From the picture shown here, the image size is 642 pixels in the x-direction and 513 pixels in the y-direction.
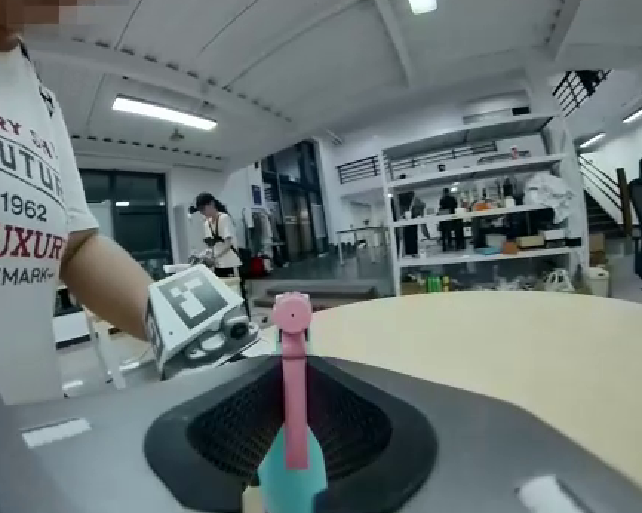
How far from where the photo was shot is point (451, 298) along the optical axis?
639mm

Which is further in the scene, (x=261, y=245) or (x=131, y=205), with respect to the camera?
(x=261, y=245)

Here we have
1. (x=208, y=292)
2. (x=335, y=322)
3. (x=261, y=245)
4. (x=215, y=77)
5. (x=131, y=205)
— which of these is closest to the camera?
(x=208, y=292)

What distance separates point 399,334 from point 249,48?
2557 mm

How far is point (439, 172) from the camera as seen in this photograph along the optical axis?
2.05m

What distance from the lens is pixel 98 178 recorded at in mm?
2464

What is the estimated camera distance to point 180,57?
1403 millimetres

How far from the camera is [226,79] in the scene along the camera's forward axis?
1919mm

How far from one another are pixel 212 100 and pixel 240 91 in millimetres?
409

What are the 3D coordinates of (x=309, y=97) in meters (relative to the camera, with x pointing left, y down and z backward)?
(0.119, -2.162, -2.632)

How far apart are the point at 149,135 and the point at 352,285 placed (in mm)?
3824

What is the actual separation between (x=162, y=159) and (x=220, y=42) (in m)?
2.51

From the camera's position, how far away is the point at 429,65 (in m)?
2.13

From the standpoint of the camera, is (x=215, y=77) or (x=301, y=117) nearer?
(x=215, y=77)

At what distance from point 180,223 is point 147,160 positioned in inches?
48.02

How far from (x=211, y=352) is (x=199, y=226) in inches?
146.60

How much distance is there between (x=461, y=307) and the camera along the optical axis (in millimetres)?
564

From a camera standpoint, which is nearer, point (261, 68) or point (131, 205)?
point (261, 68)

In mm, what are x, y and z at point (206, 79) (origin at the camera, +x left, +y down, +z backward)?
(1203, -1935, -1833)

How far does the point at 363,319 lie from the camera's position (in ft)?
1.98

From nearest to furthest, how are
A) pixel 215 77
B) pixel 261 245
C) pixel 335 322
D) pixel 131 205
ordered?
pixel 335 322, pixel 215 77, pixel 131 205, pixel 261 245

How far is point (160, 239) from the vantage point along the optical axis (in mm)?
3402

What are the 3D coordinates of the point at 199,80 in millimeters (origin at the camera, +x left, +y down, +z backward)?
(1266, -1892, -1789)
